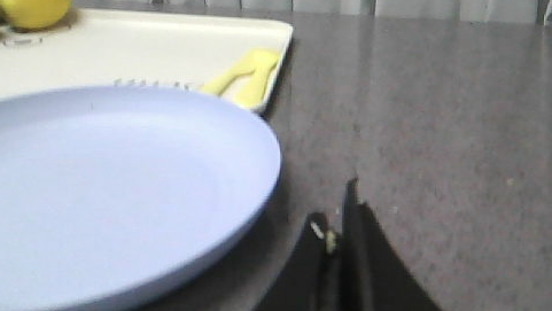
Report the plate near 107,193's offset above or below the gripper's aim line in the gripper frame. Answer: Down 10.2 cm.
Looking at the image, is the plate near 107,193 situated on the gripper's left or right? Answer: Left.
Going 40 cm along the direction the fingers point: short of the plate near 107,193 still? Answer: Nope.
